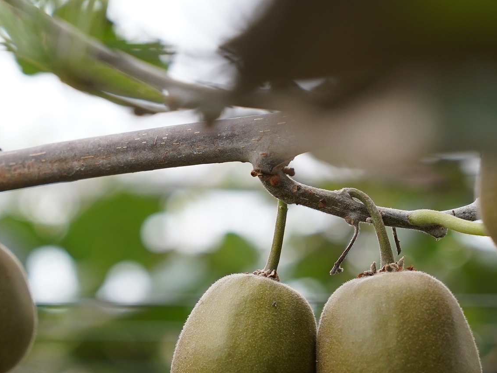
> Distance from the hanging kiwi fruit located at x=396, y=356 to the pair of kiwi fruit located at x=344, y=355 (cm)?
2 cm.
> Report the depth value at the hanging kiwi fruit located at x=396, y=356. Measure in cm.
44 cm.
